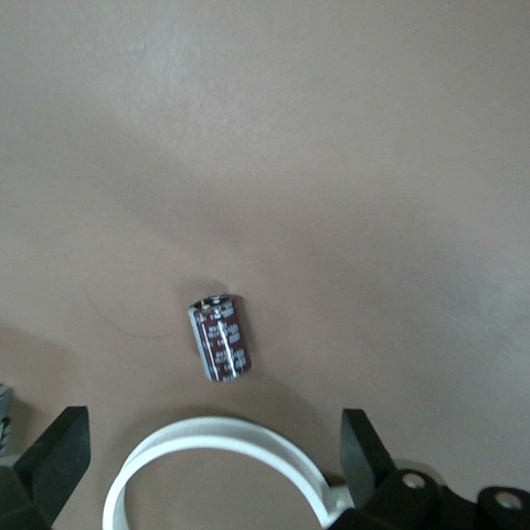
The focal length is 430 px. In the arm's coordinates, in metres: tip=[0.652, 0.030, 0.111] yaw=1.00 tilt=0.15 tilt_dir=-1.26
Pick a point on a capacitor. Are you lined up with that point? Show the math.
Capacitor: pixel (218, 330)
Spot straight below the gripper: (239, 342)
Error right in the image ≈ -0.013 m
Error up in the image ≈ 0.009 m
Image right, in the arm's axes = (cos(yaw), sin(yaw)) = (cos(1.00), sin(1.00)) = (0.540, 0.841)
Image up, in the arm's axes = (-sin(yaw), cos(yaw)) = (-0.841, 0.540)
Move = error right × image right + error up × image up = -0.013 × (0.540, 0.841) + 0.009 × (-0.841, 0.540) = (-0.015, -0.006) m
Target = tip + move = (0.652, 0.030) + (-0.015, -0.006) = (0.637, 0.024) m
Length of the move = √((-0.015)² + (-0.006)²) = 0.016 m
Lined up (within 0.02 m)? 0.016 < 0.02, so yes
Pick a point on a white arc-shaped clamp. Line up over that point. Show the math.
White arc-shaped clamp: pixel (232, 435)
Spot straight below the gripper: (239, 342)
Error right in the image ≈ -0.007 m
Error up in the image ≈ -0.069 m
Image right, in the arm's axes = (cos(yaw), sin(yaw)) = (cos(1.00), sin(1.00)) = (0.540, 0.841)
Image up, in the arm's axes = (-sin(yaw), cos(yaw)) = (-0.841, 0.540)
Move = error right × image right + error up × image up = -0.007 × (0.540, 0.841) + (-0.069) × (-0.841, 0.540) = (0.054, -0.043) m
Target = tip + move = (0.652, 0.030) + (0.054, -0.043) = (0.706, -0.013) m
Length of the move = √(0.054² + (-0.043)²) = 0.069 m
Already lined up (within 0.02 m)? 0.069 ≥ 0.02, so no
